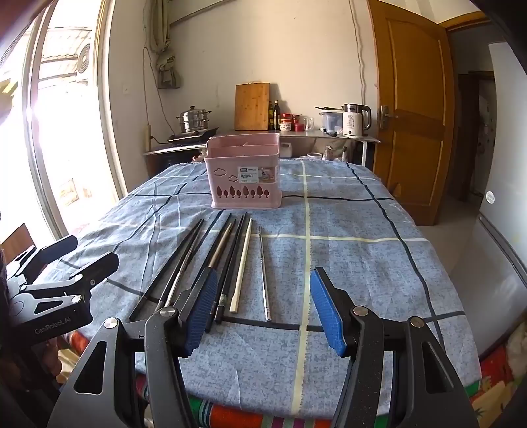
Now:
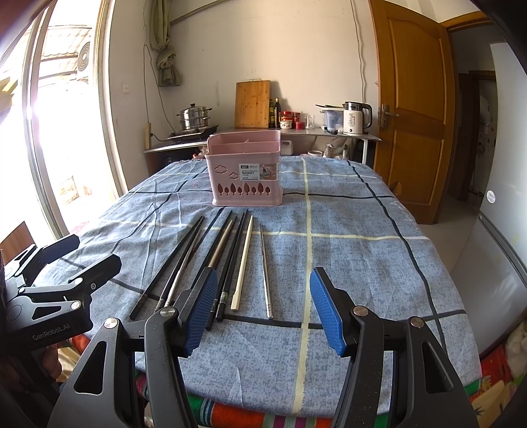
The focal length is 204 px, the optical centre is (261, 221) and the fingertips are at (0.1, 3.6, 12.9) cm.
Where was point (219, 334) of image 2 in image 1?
[218, 336]
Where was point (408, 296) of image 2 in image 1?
[407, 298]
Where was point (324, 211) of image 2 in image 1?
[323, 213]
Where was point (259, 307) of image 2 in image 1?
[258, 309]
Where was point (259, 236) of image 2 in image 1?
[258, 239]
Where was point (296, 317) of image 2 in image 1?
[295, 319]
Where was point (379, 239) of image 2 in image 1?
[378, 241]
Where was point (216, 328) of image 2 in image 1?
[215, 330]
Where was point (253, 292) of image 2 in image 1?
[251, 294]
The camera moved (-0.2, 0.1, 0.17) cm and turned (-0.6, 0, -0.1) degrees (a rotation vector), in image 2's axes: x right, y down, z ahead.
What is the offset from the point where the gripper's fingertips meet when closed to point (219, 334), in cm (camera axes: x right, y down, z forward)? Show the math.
Same point in image 1: (218, 336)
Lens distortion: too large to triangulate
Depth by eye ≈ 17.9 cm
Right of the camera ≈ -4.3 cm
Down from the camera ≈ 11.5 cm
From the fingertips = (right, down, depth) - fingertips = (-4.3, 11.5, 17.9) - (0.1, 3.6, 12.9) = (-4.4, 7.9, 5.0) cm
Between the fingers? no
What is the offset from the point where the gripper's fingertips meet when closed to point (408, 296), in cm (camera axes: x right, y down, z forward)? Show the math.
Same point in image 1: (407, 298)
Lens distortion: too large to triangulate
Depth by eye ≈ 18.5 cm
Right of the camera ≈ 17.7 cm
Down from the camera ≈ 9.1 cm
From the fingertips = (right, down, depth) - fingertips = (17.7, 9.1, 18.5) - (0.1, 3.6, 12.9) = (17.6, 5.5, 5.6) cm
Between the fingers? no
